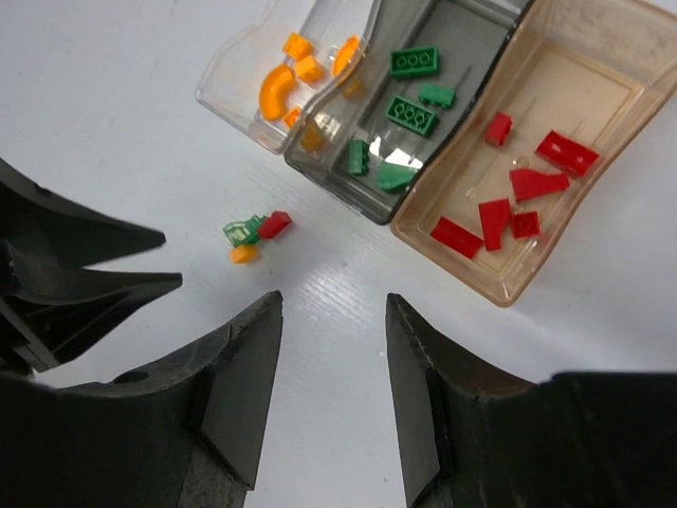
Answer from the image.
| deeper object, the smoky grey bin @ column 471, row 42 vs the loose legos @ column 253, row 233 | The loose legos. |
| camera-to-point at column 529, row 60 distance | 10.6 inches. |
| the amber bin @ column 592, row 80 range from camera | 10.2 inches. |
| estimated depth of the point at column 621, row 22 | 8.4 inches. |
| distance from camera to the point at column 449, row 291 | 11.6 inches. |
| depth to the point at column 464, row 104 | 11.2 inches. |
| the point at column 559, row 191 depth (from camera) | 10.2 inches. |
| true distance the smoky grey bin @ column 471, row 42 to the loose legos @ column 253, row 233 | 8.2 inches. |
